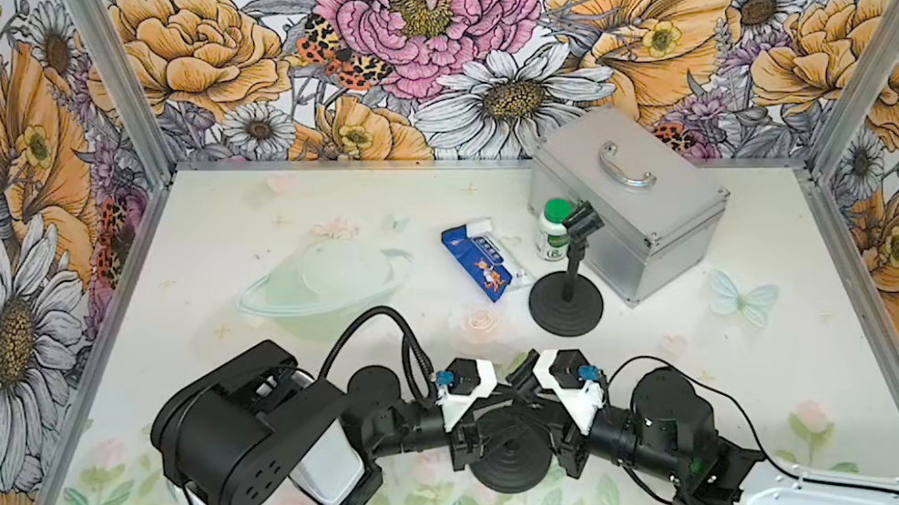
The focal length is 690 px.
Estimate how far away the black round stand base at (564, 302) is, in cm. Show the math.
Actual span ≈ 11.2 cm
Opposite edges: (526, 302), (601, 302)
Apparent span = 601 − 526 = 75 px
Distance = focal length × actual span / apparent span = 690 × 11.2 / 75 = 103.0 cm
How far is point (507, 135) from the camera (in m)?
1.237
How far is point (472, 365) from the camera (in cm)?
74.2
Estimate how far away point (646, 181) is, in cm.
99.5
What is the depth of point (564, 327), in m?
1.015
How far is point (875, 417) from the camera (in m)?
0.940
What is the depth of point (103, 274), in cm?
108.3
